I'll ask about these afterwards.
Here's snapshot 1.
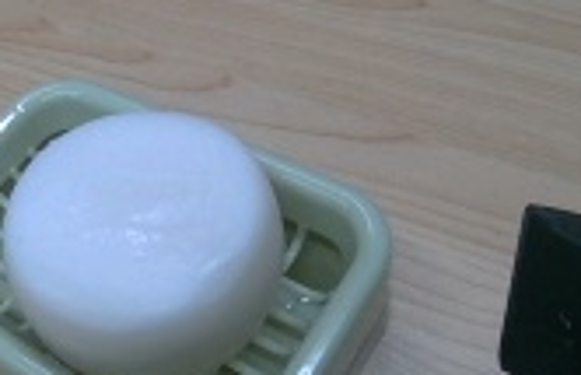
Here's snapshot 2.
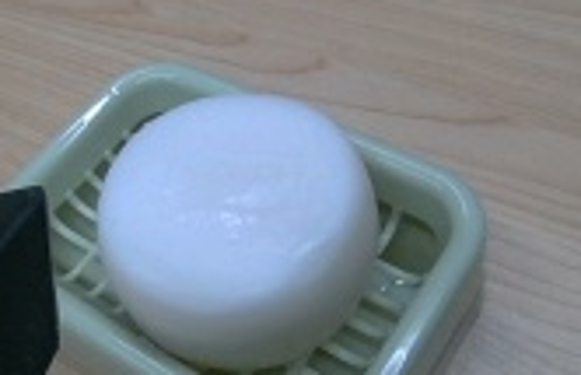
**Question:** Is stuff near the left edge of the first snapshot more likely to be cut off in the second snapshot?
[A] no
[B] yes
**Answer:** [A] no

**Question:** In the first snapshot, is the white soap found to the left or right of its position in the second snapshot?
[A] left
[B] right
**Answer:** [A] left

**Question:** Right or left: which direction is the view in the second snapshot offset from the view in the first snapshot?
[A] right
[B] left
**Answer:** [B] left

